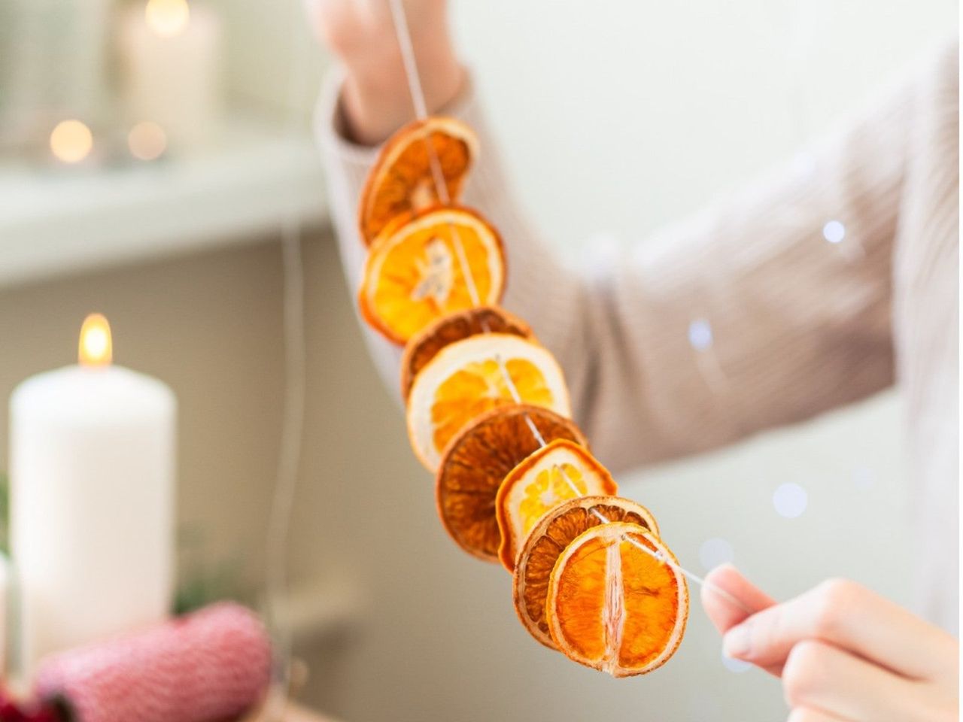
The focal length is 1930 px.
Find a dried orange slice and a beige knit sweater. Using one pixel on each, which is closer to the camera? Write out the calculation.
Dried orange slice: pixel (478, 387), depth ≈ 83.0 cm
Beige knit sweater: pixel (755, 298), depth ≈ 128.6 cm
Comparison: 83.0 < 128.6
Answer: dried orange slice
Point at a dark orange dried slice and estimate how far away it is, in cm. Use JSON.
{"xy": [489, 471], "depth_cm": 79.9}
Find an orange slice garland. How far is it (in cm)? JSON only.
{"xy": [505, 418], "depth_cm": 78.6}
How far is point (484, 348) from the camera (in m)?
0.820
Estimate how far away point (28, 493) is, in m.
1.426
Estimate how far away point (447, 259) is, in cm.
87.6
